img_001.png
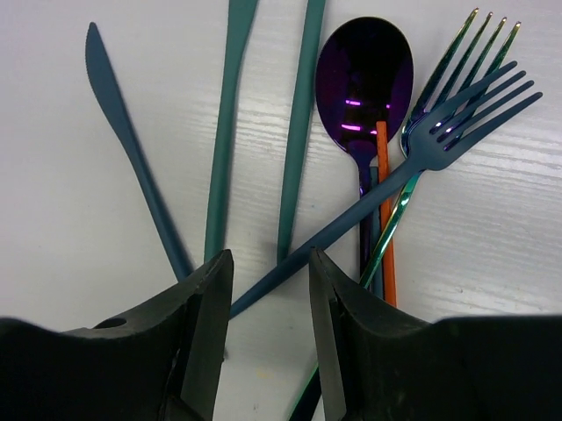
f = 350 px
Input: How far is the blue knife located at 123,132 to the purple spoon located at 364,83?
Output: About 4.8 in.
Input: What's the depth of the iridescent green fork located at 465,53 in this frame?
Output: About 5.5 in.
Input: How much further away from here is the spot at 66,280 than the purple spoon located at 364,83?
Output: About 2.3 in.
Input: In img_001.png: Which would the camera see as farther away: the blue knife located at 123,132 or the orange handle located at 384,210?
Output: The blue knife.
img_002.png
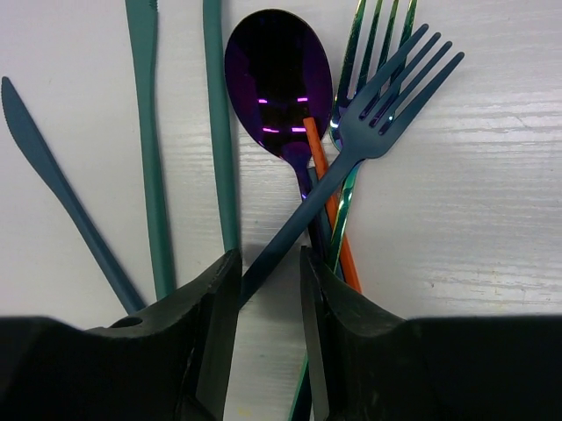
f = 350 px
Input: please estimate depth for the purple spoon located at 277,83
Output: About 5.1 in.
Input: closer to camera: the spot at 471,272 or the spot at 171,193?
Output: The spot at 471,272.
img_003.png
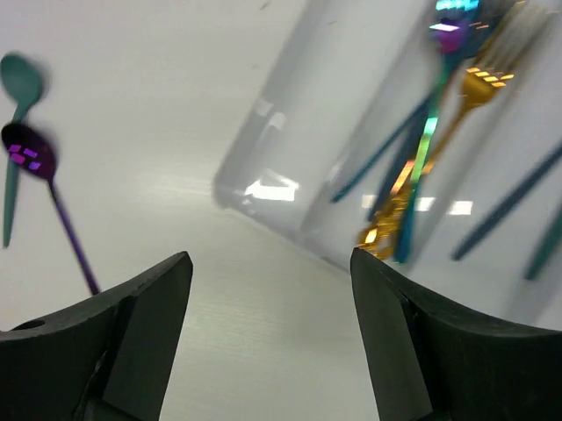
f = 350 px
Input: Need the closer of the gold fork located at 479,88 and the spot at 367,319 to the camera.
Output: The spot at 367,319.
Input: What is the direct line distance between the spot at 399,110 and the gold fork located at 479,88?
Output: About 2.3 in.
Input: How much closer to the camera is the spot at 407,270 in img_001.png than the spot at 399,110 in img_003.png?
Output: 4.0 in.
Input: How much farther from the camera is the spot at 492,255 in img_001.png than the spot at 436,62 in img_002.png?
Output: 1.0 in.
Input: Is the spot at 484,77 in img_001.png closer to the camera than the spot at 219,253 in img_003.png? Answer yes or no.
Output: Yes.
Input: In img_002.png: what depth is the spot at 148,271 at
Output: About 6.7 in.
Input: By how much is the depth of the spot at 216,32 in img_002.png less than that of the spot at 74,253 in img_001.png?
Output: 2.3 in.
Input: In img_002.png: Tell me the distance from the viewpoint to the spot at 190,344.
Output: About 2.8 in.
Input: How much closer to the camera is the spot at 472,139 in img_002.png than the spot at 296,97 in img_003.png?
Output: 5.8 in.
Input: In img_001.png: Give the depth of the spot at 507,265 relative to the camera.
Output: About 6.0 in.
